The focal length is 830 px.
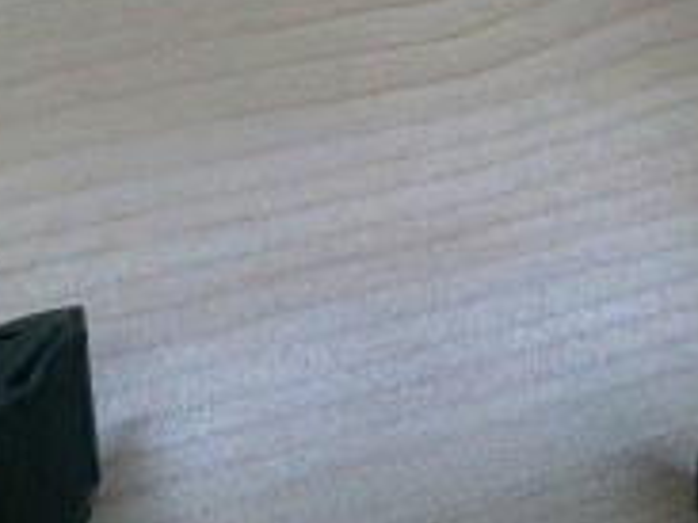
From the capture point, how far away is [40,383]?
0.08 m

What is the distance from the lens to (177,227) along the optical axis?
0.400ft

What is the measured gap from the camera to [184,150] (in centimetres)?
13.0

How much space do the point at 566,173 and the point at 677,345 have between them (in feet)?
0.10

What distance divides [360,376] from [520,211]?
37mm

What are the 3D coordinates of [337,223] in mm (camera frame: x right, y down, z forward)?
(-2, -5, 124)

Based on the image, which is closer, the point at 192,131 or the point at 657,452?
the point at 657,452

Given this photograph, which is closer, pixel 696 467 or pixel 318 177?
pixel 696 467

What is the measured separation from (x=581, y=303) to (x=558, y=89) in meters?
0.04

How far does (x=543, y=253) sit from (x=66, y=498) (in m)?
0.07

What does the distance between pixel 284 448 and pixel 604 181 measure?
6.5 centimetres

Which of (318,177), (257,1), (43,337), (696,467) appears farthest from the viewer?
(257,1)

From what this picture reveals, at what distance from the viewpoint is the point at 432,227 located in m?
0.12

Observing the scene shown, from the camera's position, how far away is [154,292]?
116 millimetres

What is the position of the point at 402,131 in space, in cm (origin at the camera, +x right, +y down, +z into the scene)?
(0.8, -2.0, 13.3)

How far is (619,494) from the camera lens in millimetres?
103

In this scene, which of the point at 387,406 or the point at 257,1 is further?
the point at 257,1

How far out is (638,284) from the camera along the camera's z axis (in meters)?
0.12

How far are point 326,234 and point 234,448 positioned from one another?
3.5 centimetres

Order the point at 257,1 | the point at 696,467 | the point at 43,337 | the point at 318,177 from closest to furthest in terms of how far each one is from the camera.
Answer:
the point at 43,337
the point at 696,467
the point at 318,177
the point at 257,1

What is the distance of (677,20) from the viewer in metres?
0.15

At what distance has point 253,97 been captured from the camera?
13.6 centimetres

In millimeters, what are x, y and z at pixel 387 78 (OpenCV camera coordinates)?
(6, -30, 139)
